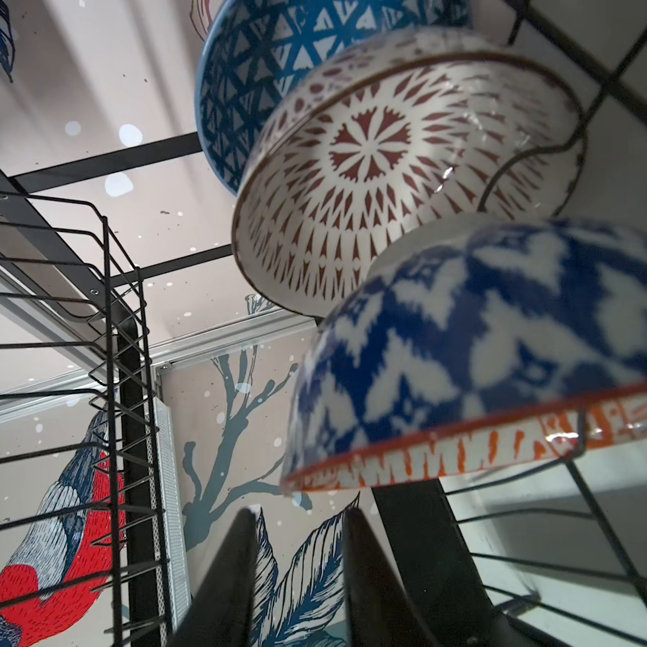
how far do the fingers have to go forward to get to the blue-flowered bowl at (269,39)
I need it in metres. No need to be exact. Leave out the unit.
0.12
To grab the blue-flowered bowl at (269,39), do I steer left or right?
left
